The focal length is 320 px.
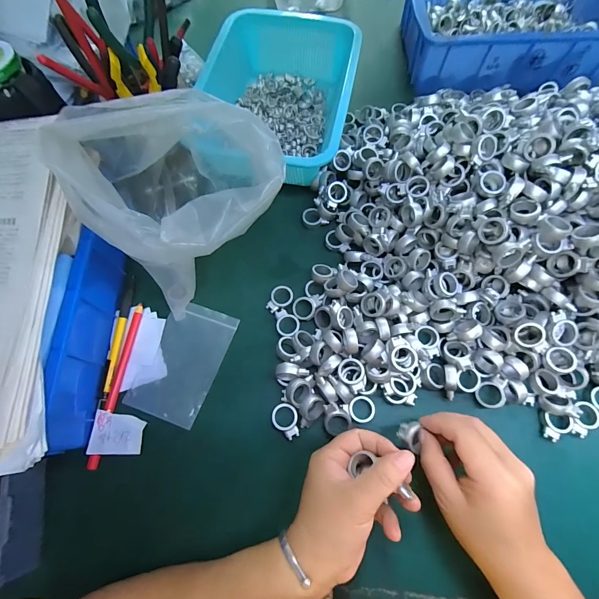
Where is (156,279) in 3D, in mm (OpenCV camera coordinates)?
(-165, -23, 372)

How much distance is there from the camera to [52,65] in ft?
0.926

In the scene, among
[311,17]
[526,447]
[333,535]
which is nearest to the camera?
[333,535]

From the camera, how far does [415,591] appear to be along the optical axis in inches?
10.91

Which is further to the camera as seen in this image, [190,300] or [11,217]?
[190,300]

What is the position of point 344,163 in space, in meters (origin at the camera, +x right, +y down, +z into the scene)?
(0.058, -0.177, 0.420)

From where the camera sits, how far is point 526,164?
32.9 cm

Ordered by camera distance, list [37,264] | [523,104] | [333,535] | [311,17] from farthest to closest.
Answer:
[311,17]
[523,104]
[37,264]
[333,535]

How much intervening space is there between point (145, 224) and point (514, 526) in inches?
13.29

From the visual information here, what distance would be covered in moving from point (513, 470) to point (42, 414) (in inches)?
13.86

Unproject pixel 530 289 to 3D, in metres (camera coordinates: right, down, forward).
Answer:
(0.240, -0.010, 0.337)

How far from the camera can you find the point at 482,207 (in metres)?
0.334

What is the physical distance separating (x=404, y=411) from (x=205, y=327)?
0.231 m

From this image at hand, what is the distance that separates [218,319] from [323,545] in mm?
236

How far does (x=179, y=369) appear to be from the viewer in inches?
13.89

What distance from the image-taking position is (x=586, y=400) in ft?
1.073

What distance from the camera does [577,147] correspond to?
31.0cm

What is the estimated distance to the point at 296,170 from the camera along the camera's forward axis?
0.408m

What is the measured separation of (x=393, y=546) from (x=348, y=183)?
1.299 ft

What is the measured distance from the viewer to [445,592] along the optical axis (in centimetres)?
27.5

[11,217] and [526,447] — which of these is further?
[526,447]

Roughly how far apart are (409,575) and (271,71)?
64.8 centimetres
